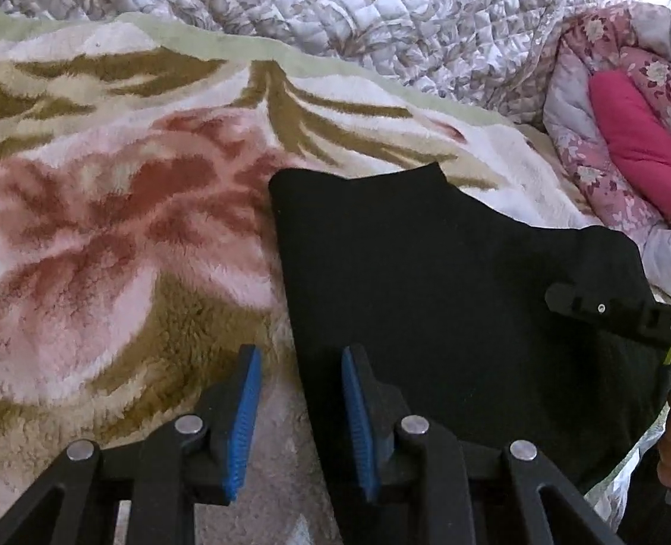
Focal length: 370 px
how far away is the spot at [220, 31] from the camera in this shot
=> 33.4 cm
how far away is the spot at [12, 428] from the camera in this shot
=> 7.7 cm
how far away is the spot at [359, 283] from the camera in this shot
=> 15.8 cm
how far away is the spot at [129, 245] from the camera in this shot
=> 14.2 cm
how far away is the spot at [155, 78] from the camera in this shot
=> 23.0 cm
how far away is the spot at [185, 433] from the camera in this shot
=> 7.2 cm
